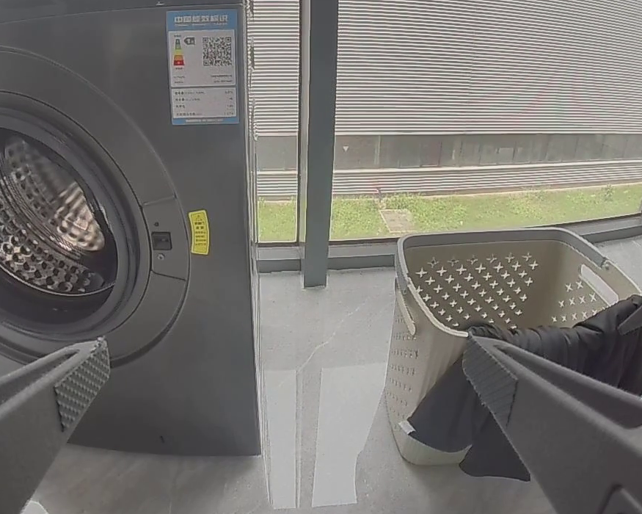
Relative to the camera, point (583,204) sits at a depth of 51.4in.
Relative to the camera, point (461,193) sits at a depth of 46.8in.
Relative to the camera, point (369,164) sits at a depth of 42.8in.
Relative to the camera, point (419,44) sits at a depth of 35.5in.
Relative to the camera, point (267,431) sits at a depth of 28.7in.
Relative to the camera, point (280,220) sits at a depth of 44.2in.
